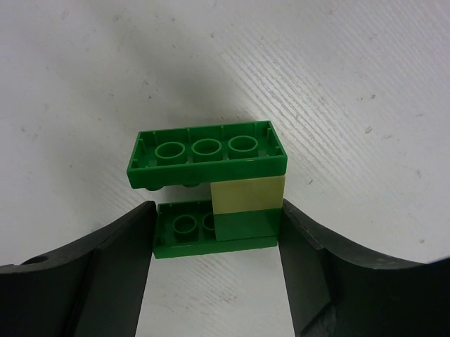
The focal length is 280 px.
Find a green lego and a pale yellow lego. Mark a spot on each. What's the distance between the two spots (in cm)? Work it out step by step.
Green lego: at (191, 156), depth ≈ 12.2 cm
Pale yellow lego: at (258, 193), depth ≈ 12.0 cm
Difference across the image ≈ 3.3 cm
Depth difference = 12.2 − 12.0 = 0.2 cm
Total distance = √(difference across the image² + depth difference²) = √(3.3² + 0.2²) = 3.3 cm
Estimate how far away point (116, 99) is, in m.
0.154
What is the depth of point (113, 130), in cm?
15.8
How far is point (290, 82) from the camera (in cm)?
15.3
